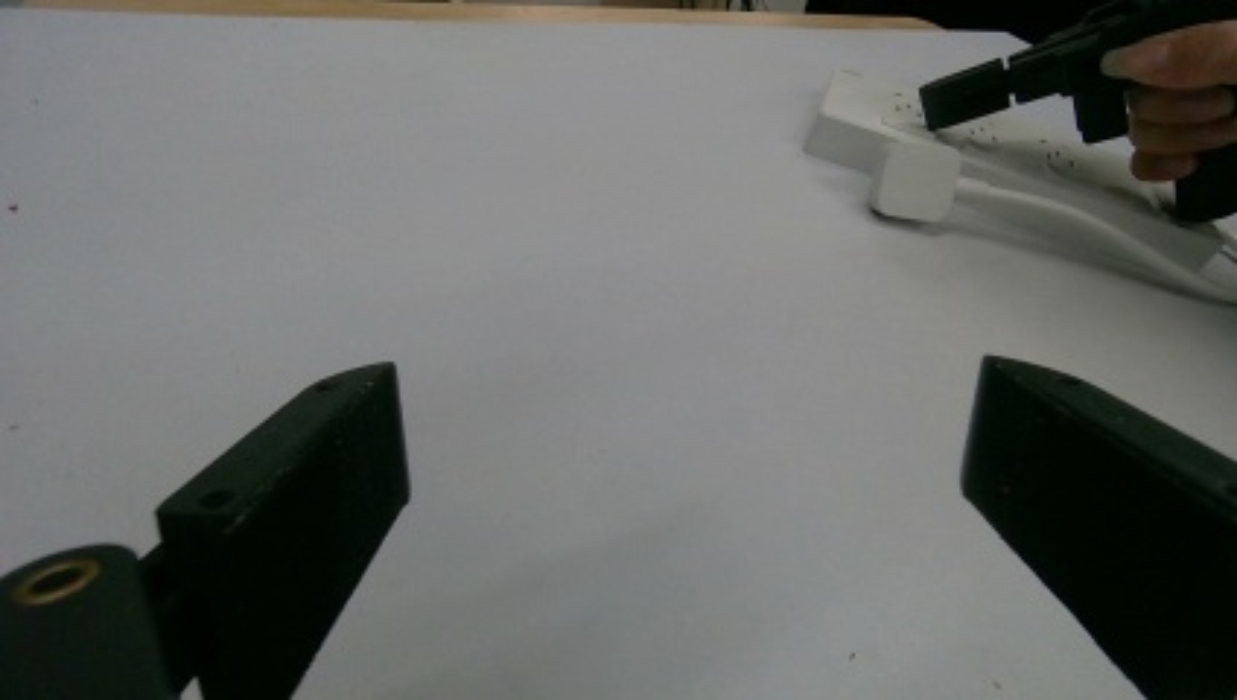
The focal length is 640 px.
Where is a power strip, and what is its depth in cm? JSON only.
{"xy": [1028, 158], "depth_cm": 34.7}
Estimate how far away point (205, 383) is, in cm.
18.0
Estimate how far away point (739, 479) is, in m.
0.189
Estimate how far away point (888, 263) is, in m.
0.290
